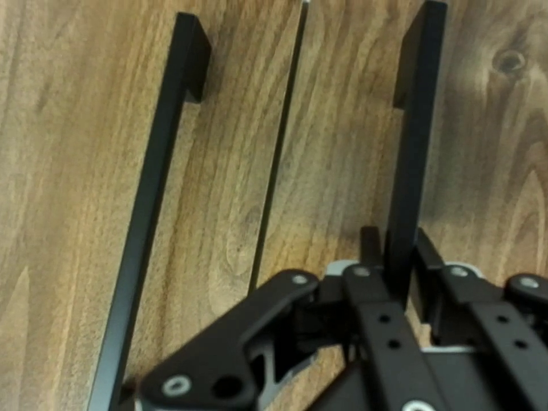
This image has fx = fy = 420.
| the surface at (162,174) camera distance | 19.7 cm |
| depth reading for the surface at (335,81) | 23.0 cm |
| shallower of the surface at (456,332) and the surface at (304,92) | the surface at (456,332) |
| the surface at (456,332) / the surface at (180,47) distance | 17.2 cm |
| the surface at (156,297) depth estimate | 22.1 cm |
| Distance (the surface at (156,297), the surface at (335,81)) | 14.9 cm |
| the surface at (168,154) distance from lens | 19.9 cm |
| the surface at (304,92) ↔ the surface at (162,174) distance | 9.0 cm |
